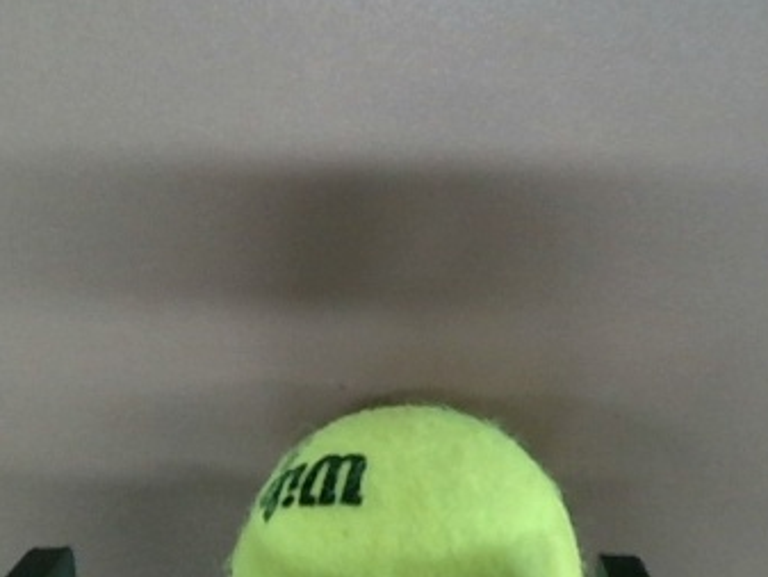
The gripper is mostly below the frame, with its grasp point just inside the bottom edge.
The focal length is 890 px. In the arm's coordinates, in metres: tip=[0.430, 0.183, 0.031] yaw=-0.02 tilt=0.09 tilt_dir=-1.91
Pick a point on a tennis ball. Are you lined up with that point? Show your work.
Tennis ball: pixel (409, 569)
Spot straight below the gripper: (344, 575)
Offset right in the picture ~ 0.013 m
Offset up in the picture ~ 0.011 m
Picture right, in the arm's axes = (cos(yaw), sin(yaw)) = (cos(-0.02), sin(-0.02)) = (1.000, -0.020)
Picture up, in the arm's axes = (-sin(yaw), cos(yaw)) = (0.020, 1.000)
Move = offset right * picture right + offset up * picture up = 0.013 * (1.000, -0.020) + 0.011 * (0.020, 1.000) = (0.013, 0.011) m
New position = tip + move = (0.430, 0.183) + (0.013, 0.011) = (0.443, 0.194) m
Distance to move = sqrt(0.013**2 + 0.011**2) = 0.017 m
Lined up (within 0.02 m)? 0.017 < 0.02, so yes
